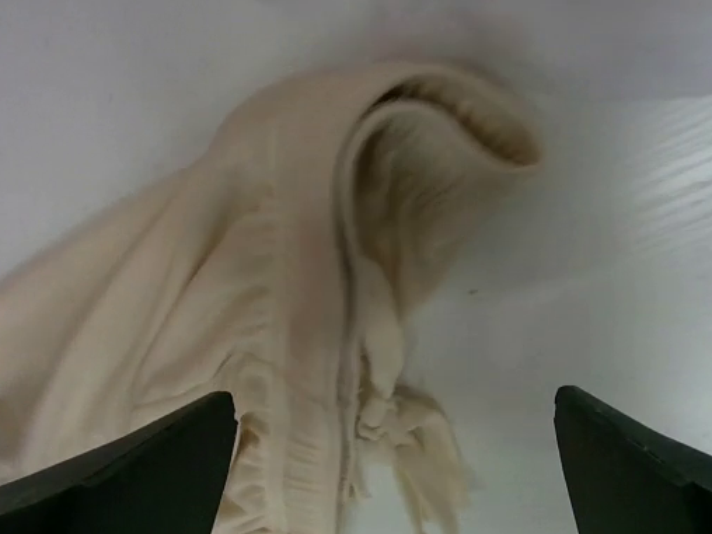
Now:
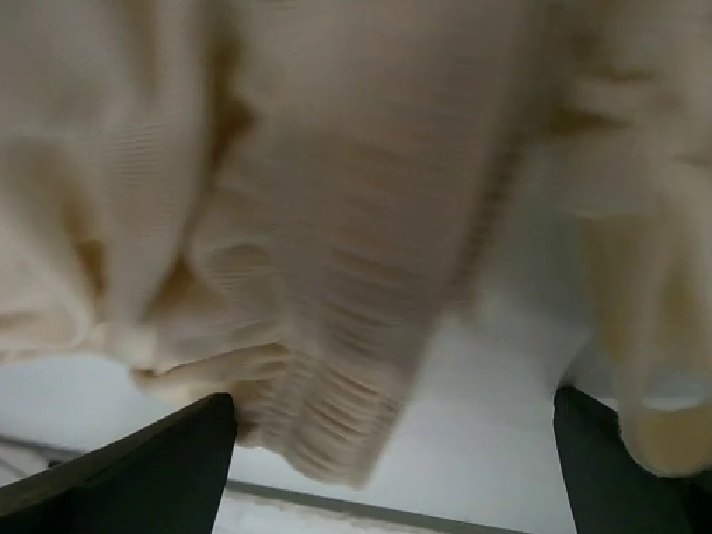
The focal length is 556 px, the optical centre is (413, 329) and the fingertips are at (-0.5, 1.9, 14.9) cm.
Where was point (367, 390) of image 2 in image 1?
out of view
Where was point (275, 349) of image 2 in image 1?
[263, 531]
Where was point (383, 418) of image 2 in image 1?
out of view
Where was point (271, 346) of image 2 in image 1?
[261, 529]
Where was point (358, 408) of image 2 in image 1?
out of view
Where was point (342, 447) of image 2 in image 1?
out of view
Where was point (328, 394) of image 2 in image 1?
out of view
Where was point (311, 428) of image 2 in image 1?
out of view
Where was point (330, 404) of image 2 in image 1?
out of view
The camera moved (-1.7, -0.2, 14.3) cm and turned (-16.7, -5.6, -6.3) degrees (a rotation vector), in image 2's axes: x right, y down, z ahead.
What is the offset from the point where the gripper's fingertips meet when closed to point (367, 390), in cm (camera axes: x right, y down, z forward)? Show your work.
In image 1: out of view, so can't triangulate
Depth by eye ≈ 13.0 cm
Right of the camera = (x - centre x) × depth / focal length = (367 - 413) × 13.0 / 556 = -1.1 cm
Down from the camera = (y - centre y) × depth / focal length = (390 - 329) × 13.0 / 556 = 1.4 cm
Offset = (right, down, depth) - fingertips = (-1.1, 1.4, 13.0) - (-0.5, 1.9, 14.9) = (-0.6, -0.5, -1.9) cm
Between the fingers? maybe
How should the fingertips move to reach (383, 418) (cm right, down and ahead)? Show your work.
In image 1: out of view, so can't triangulate
Depth by eye ≈ 13.8 cm
Right of the camera = (x - centre x) × depth / focal length = (383 - 413) × 13.8 / 556 = -0.7 cm
Down from the camera = (y - centre y) × depth / focal length = (418 - 329) × 13.8 / 556 = 2.2 cm
Offset = (right, down, depth) - fingertips = (-0.7, 2.2, 13.8) - (-0.5, 1.9, 14.9) = (-0.2, 0.3, -1.1) cm
Between the fingers? yes
